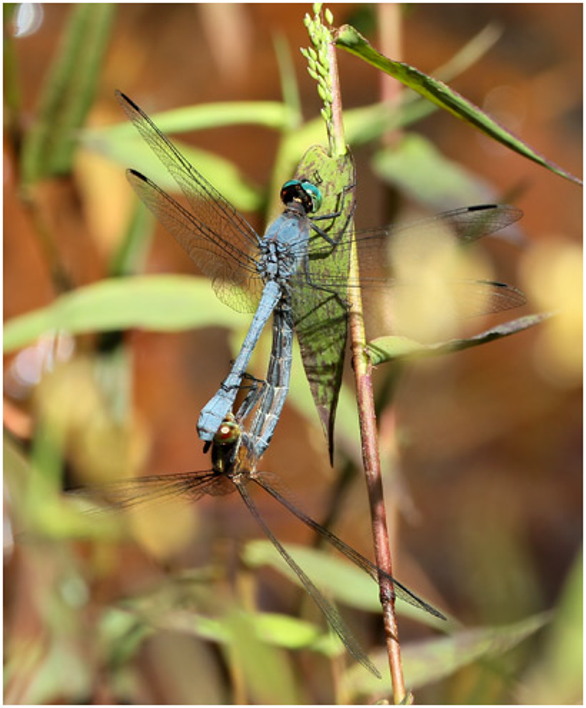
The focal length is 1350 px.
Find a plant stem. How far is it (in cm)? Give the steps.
Location: (368, 418)
Edge pixels: (333, 40), (396, 698)
Span in pixels = sqrt((396 - 333)**2 + (698 - 40)**2) = 661 px
True span ~ 8.8 cm
Depth = focal length * true span / span in pixels = 1350 * 8.8 / 661 = 18.0 cm
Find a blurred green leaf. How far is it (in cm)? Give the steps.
Location: (449, 654)
Edge pixels: (349, 685), (548, 621)
Span in pixels = sqrt((548 - 349)**2 + (685 - 621)**2) = 209 px
True span ~ 3.7 cm
Depth = focal length * true span / span in pixels = 1350 * 3.7 / 209 = 23.9 cm
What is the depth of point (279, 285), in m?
0.237
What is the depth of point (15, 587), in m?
0.307
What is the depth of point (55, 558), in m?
0.291
